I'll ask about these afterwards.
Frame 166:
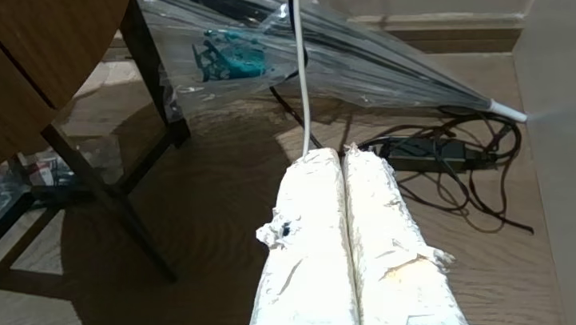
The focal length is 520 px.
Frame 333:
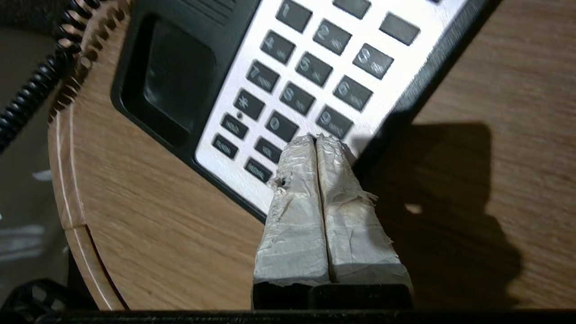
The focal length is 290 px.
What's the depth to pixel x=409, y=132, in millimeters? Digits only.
141
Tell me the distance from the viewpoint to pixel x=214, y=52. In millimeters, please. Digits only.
138
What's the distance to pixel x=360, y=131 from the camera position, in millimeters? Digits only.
123
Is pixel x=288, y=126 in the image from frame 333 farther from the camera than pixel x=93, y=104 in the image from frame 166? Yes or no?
No
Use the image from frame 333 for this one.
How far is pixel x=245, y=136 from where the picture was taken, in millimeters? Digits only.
140
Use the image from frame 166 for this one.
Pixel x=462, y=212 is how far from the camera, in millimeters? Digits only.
747
